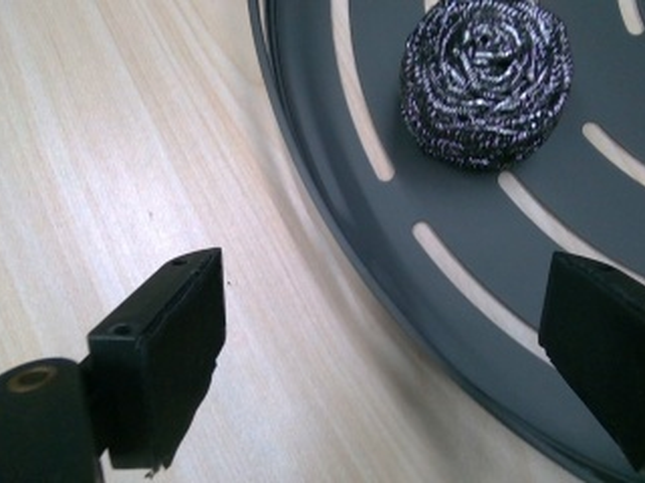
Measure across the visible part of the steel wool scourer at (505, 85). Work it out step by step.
Actual span ≈ 5.5 cm
Endpoints: (402, 85), (569, 85)
Span in the image = 569 − 402 = 167 px
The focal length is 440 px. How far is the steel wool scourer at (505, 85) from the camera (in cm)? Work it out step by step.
Distance = focal length × actual span ÷ span in the image = 440 × 5.5 ÷ 167 = 14.5 cm
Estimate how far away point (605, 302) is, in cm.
7.5
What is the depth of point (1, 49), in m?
0.196
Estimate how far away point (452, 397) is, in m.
0.168
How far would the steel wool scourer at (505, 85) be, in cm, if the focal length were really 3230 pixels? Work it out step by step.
Distance = focal length × actual span ÷ span in the image = 3230 × 5.5 ÷ 167 = 106.4 cm
